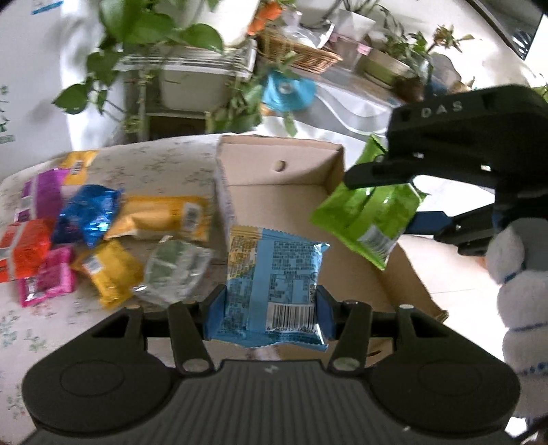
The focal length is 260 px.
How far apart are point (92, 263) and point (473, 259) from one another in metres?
1.365

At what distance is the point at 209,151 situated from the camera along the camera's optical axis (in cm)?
43.9

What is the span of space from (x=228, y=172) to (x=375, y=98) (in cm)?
41.6

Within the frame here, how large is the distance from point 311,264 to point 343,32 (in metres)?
0.716

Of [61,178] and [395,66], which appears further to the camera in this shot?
[395,66]

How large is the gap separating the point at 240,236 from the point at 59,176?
0.338 m

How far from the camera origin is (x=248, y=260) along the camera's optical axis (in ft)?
0.448

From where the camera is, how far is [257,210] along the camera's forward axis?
1.123 ft

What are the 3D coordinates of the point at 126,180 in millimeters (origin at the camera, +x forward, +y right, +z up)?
(340, -221, 75)

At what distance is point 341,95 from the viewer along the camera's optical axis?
45.8cm

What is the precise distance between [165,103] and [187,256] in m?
0.537

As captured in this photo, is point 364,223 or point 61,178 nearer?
point 364,223

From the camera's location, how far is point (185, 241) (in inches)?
10.51

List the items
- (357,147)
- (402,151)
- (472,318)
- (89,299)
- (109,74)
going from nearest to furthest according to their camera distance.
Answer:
(402,151) → (89,299) → (109,74) → (357,147) → (472,318)

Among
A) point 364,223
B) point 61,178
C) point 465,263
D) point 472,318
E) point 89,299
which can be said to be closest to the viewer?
point 364,223

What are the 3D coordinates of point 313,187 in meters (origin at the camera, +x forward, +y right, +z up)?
(0.406, 0.068, 0.069)

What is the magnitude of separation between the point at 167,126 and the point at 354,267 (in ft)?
2.607

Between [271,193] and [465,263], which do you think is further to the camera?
[465,263]

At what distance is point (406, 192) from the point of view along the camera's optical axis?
0.169 meters

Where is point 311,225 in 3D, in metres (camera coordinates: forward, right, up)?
(0.351, 0.055, 0.005)

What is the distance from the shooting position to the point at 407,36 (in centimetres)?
53.9

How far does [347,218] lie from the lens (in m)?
0.166

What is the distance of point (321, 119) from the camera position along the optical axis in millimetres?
504
